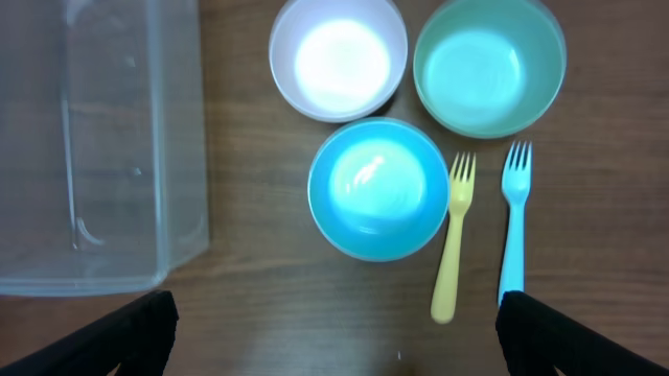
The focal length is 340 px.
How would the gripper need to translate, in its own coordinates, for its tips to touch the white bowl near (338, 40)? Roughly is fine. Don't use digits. Right by four millimetres, up by sixty-four millimetres and forward by two hundred eighty-nine millimetres
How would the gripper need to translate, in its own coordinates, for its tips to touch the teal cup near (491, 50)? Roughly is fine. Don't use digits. Right by one hundred forty-nine millimetres, up by fifty-six millimetres and forward by two hundred seventy-one millimetres
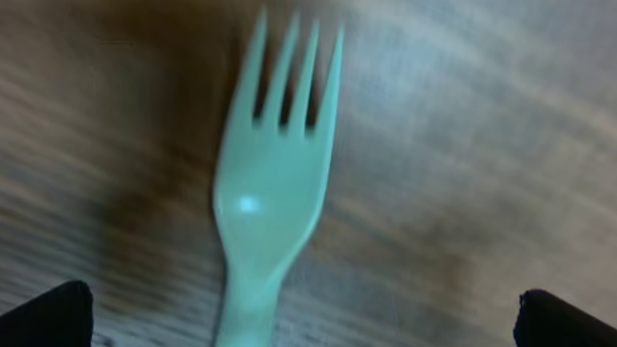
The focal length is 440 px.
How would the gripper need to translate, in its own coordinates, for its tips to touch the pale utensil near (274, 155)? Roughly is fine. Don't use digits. Left by seven millimetres, up by twenty-six millimetres and forward by twenty-one millimetres
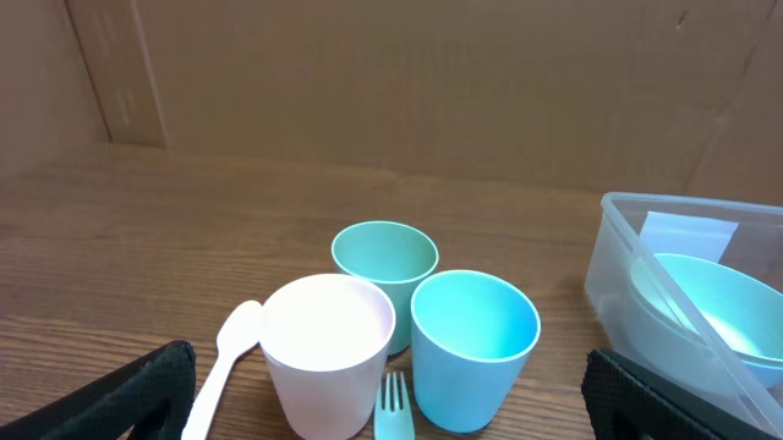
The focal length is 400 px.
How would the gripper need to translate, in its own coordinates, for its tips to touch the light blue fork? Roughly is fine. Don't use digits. Right by one millimetre, down by one hundred fifty-five millimetres and forward by one hundred five millimetres
